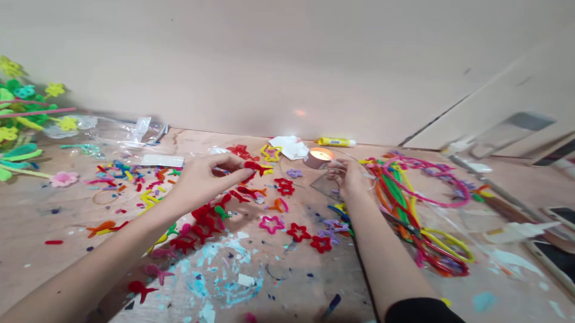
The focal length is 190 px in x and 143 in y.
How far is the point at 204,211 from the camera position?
0.314 metres

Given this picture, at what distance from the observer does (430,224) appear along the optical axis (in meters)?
0.473

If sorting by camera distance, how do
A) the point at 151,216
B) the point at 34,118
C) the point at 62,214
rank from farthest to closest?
the point at 34,118, the point at 62,214, the point at 151,216

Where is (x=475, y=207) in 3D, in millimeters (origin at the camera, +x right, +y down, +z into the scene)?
(422, 148, 575)

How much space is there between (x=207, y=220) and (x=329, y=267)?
0.218 meters

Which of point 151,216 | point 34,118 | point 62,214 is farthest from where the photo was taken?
point 34,118

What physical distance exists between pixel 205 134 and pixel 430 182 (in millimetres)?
646

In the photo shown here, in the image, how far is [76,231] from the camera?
22.0 centimetres

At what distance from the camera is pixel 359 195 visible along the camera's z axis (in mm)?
400

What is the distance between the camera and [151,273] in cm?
21.6

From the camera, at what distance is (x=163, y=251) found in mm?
238

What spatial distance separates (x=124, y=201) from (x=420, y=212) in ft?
1.991

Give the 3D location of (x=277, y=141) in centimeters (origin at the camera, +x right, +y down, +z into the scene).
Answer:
(-3.1, -7.6, 56.5)

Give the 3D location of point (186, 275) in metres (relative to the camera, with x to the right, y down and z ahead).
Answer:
(-0.138, 0.213, 0.232)

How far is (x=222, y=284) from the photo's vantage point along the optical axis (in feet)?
0.792

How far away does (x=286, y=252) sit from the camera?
313 mm

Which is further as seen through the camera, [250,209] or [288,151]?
[288,151]

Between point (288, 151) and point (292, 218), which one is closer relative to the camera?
point (292, 218)

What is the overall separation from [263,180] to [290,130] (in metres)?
0.270

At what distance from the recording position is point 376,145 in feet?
2.386

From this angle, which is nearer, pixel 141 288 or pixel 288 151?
pixel 141 288

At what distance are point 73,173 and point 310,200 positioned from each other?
1.586 ft

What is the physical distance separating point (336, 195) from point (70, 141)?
63.4 centimetres
